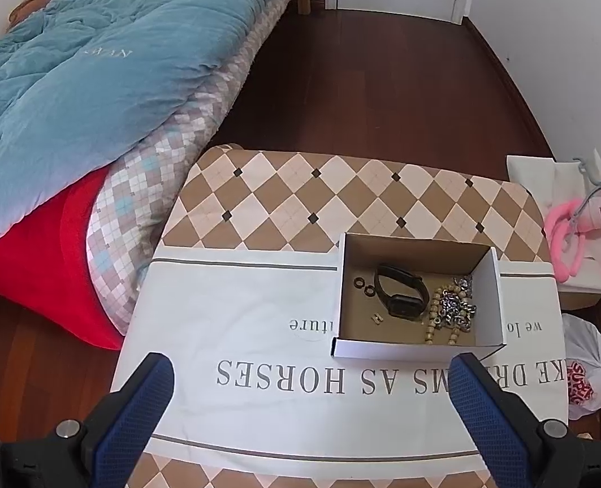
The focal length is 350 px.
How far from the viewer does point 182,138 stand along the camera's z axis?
58.1 centimetres

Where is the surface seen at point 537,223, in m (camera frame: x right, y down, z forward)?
(0.375, -0.036, 0.457)

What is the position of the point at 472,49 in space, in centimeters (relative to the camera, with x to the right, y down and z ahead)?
(103.2, -119.0, 167.5)

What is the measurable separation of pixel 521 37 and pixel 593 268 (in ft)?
3.919

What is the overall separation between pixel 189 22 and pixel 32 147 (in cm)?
38.6

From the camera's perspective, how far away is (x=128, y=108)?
0.471 meters

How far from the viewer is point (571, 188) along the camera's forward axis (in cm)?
78.8

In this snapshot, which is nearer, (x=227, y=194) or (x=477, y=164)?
(x=227, y=194)

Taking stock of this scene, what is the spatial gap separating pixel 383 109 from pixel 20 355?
1.617 m

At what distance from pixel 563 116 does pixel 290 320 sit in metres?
1.265

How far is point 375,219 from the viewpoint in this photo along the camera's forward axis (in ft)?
1.539

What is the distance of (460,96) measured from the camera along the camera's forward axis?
1384mm

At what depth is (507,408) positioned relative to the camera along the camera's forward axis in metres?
0.072

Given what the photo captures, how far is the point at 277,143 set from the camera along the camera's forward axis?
1218mm

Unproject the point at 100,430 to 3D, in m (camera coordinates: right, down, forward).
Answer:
(-0.050, 0.045, 0.066)

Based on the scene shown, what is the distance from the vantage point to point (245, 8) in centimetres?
69.6

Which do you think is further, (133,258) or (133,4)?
(133,4)

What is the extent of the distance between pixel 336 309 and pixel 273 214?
0.199 metres

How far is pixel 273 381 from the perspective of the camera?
361mm

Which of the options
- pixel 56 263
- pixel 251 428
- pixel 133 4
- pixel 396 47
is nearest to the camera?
pixel 251 428

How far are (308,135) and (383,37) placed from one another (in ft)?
3.337

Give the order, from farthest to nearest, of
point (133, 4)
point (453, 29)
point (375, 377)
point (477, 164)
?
point (453, 29) → point (477, 164) → point (133, 4) → point (375, 377)
